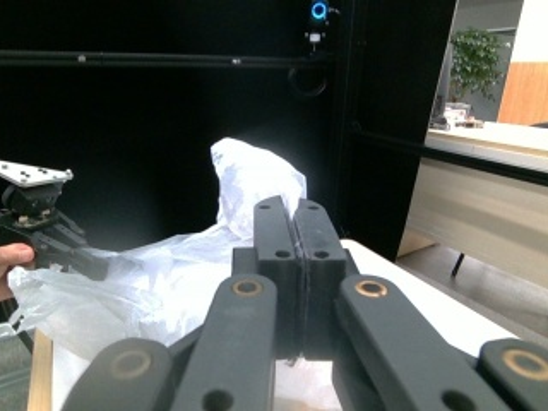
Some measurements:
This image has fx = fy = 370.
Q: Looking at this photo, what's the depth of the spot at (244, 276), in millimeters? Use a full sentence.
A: The distance from the camera to the spot at (244, 276) is 74 mm.
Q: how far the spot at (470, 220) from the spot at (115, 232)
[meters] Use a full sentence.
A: The spot at (470, 220) and the spot at (115, 232) are 1.435 m apart.
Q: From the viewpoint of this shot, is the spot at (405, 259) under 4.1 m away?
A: yes
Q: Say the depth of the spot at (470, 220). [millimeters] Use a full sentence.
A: The spot at (470, 220) has a depth from the camera of 1642 mm.
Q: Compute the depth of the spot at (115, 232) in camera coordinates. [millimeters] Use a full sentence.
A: From the lens, the spot at (115, 232) is about 1219 mm away.
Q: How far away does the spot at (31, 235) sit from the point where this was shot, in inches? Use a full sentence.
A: Along the camera's viewing axis, the spot at (31, 235) is 15.2 in out.
